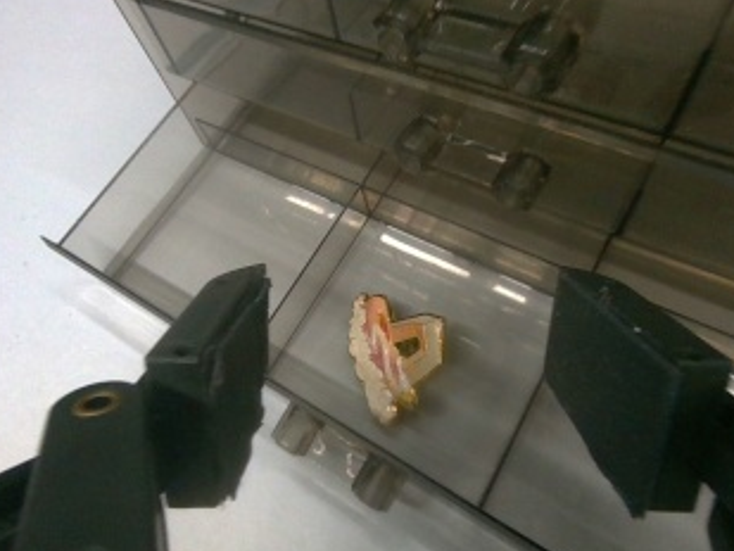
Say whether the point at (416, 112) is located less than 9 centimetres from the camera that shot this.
No
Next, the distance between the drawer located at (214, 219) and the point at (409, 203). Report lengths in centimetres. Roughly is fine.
8 centimetres
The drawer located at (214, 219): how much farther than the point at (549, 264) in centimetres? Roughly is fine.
4 centimetres
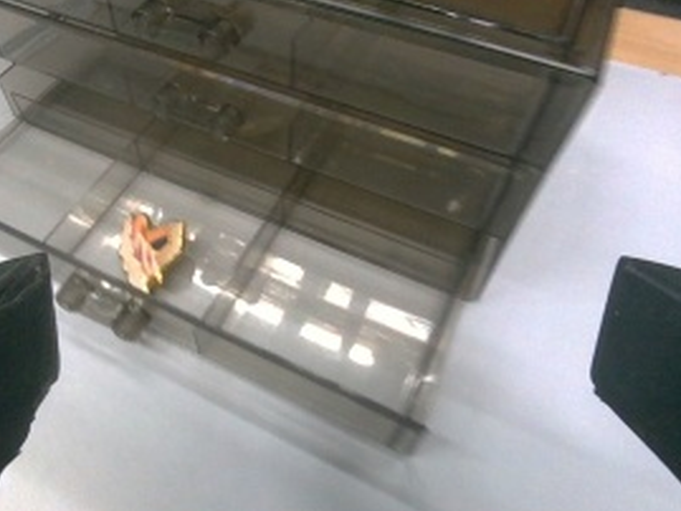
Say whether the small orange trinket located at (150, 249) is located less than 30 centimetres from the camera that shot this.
Yes
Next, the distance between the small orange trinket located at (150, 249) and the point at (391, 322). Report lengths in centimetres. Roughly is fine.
10 centimetres
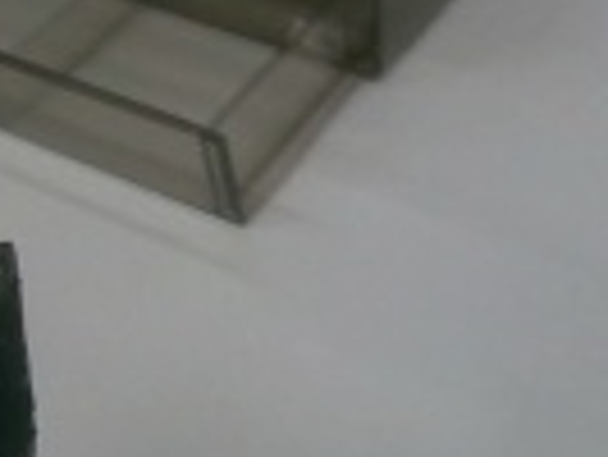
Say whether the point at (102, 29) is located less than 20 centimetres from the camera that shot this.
No
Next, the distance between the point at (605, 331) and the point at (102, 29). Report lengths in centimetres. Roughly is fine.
18 centimetres
